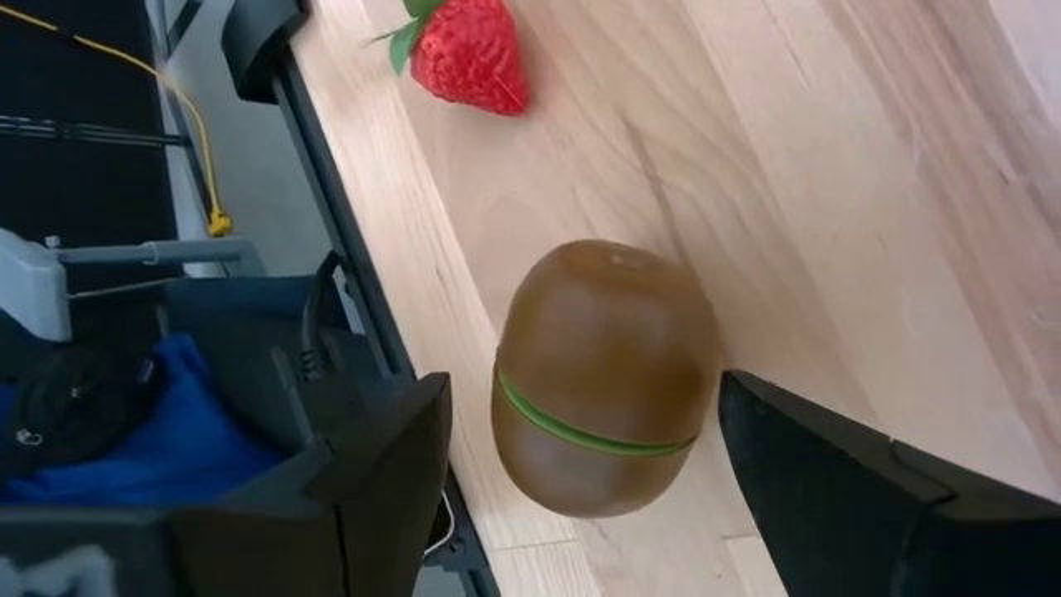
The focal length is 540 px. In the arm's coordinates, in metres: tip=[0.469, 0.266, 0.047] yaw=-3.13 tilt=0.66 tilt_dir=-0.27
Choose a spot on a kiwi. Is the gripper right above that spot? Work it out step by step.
Kiwi: at (605, 375)
Going straight down, the gripper lands at: (584, 393)
Offset right in the image: about 0.004 m
Offset up in the image: about 0.003 m
Image right, in the arm's axes = (cos(yaw), sin(yaw)) = (cos(-3.13), sin(-3.13)) = (-1.000, -0.012)
Image up, in the arm's axes = (-sin(yaw), cos(yaw)) = (0.012, -1.000)
Move = offset right * image right + offset up * image up = 0.004 * (-1.000, -0.012) + 0.003 * (0.012, -1.000) = (-0.004, -0.003) m
Target = tip + move = (0.469, 0.266) + (-0.004, -0.003) = (0.465, 0.263) m
Distance to move = sqrt((-0.004)^2 + (-0.003)^2) = 0.005 m
Lined up (within 0.02 m)? 0.005 < 0.02, so yes
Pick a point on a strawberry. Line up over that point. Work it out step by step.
Strawberry: at (469, 50)
Going straight down, the gripper lands at: (584, 393)
Offset right in the image: about -0.048 m
Offset up in the image: about 0.077 m
Image right, in the arm's axes = (cos(yaw), sin(yaw)) = (cos(-3.13), sin(-3.13)) = (-1.000, -0.012)
Image up, in the arm's axes = (-sin(yaw), cos(yaw)) = (0.012, -1.000)
Move = offset right * image right + offset up * image up = -0.048 * (-1.000, -0.012) + 0.077 * (0.012, -1.000) = (0.049, -0.076) m
Target = tip + move = (0.469, 0.266) + (0.049, -0.076) = (0.518, 0.190) m
Distance to move = sqrt(0.049^2 + (-0.076)^2) = 0.090 m
Lined up to begin with (within 0.02 m)? 0.090 >= 0.02, so no
